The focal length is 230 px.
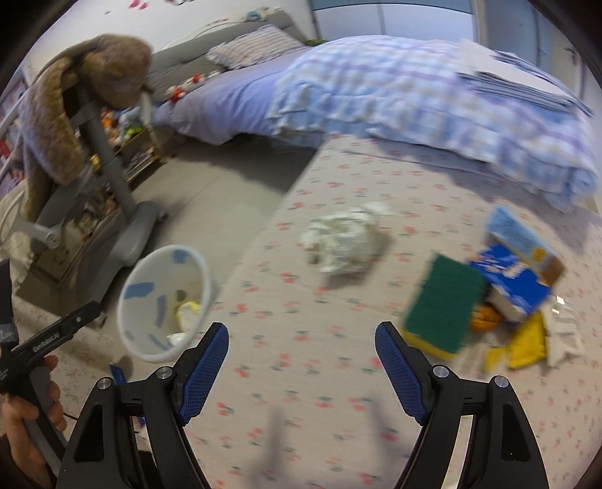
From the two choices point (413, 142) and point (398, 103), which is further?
point (413, 142)

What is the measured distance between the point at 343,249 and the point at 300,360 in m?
0.11

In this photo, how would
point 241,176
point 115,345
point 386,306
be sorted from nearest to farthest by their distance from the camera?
1. point 386,306
2. point 115,345
3. point 241,176

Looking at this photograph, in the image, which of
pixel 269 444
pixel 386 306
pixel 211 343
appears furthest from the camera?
pixel 386 306

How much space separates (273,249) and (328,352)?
0.14m

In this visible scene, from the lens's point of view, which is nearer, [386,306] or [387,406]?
[387,406]

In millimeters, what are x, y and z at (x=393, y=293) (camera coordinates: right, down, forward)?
(92, 29, 220)

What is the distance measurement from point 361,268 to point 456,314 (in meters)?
0.10

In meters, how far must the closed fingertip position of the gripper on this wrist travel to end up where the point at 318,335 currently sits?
0.09

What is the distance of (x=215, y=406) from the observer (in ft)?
0.63

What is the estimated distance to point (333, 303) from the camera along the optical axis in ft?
0.75

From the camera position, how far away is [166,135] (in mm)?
1343

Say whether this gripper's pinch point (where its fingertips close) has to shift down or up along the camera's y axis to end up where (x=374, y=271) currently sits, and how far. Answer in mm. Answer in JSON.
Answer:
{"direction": "up", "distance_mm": 29}

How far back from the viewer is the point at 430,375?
2.70 inches

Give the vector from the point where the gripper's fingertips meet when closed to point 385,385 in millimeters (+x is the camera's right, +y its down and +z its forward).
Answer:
(72, 70, 47)

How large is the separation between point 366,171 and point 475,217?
17.7 cm

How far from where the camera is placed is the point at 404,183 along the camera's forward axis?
29.8cm

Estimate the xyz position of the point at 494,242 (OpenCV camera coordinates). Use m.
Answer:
(0.243, -0.029, 0.220)

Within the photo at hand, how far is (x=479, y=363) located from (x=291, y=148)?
98.8 cm

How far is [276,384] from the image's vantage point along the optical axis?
0.643 feet

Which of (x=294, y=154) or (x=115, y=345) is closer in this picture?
(x=115, y=345)

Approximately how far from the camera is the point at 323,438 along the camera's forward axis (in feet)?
0.53

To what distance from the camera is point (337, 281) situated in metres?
0.24

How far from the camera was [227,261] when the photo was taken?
706mm

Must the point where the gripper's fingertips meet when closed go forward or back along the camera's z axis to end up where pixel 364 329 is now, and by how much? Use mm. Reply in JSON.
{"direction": "forward", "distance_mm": 80}

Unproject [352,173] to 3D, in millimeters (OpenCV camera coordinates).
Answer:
(76, -139, 329)

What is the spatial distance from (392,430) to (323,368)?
0.289ft
